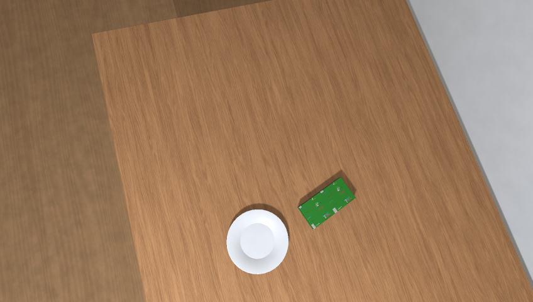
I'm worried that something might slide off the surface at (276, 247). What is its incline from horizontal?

around 23°

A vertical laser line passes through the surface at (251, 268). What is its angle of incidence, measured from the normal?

around 13°

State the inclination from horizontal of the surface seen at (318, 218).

around 0°

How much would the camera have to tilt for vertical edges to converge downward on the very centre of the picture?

around 14°

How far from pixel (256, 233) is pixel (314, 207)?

around 16 centimeters

